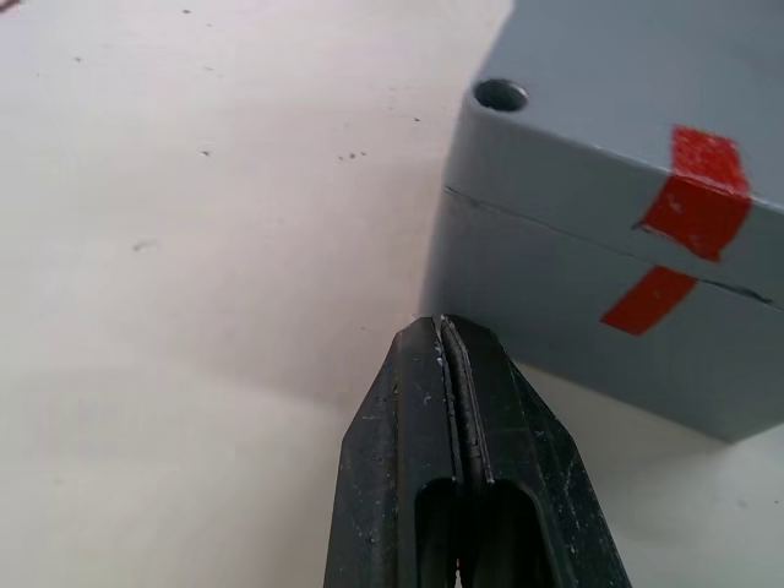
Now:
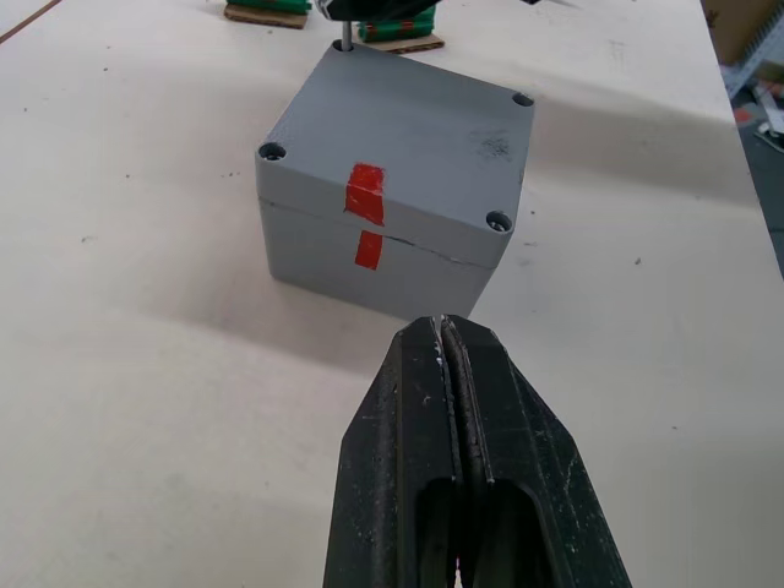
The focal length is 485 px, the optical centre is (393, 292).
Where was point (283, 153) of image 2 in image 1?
[521, 102]
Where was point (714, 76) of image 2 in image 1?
out of view
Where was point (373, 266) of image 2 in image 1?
[638, 330]
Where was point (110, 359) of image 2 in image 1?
[161, 453]
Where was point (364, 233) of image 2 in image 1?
[656, 271]
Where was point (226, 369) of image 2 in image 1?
hidden
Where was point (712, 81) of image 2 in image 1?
out of view
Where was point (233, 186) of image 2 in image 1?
[353, 173]
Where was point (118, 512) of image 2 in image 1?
out of view
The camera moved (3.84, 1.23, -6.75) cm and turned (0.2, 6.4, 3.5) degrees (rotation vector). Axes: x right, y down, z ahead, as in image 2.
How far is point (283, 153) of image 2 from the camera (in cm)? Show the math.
In image 1: (521, 102)
Lens distortion: small
With the camera's turn undone = (521, 102) rotated by (-0.2, -6.4, -3.5) degrees = (453, 102)
Parallax in x = 453 - 283 = 170 px
Pixels from centre = 453 - 393 = 60 px
Depth = (focal length · move right - pixels from centre · move ahead) / parallax = (485 · 3.84 - 60 · (-6.75)) / 170 = (1862.4 - (-405)) / 170 = 2267.4 / 170 = 13.3 cm
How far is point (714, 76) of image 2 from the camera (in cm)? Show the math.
In image 1: out of view, so can't triangulate
Estimated depth ≈ 32.4 cm
